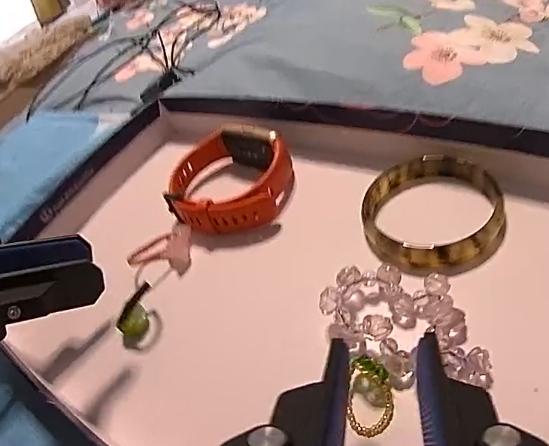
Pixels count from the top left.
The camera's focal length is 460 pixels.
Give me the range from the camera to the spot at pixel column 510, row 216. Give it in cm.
17.8 cm.
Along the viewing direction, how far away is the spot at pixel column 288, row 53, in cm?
49.3 cm.
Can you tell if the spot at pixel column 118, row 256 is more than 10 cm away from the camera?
Yes.
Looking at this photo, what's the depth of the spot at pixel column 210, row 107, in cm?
28.5 cm.
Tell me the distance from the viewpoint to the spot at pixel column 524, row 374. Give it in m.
0.130 m.
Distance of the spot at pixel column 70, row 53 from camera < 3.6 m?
Yes.
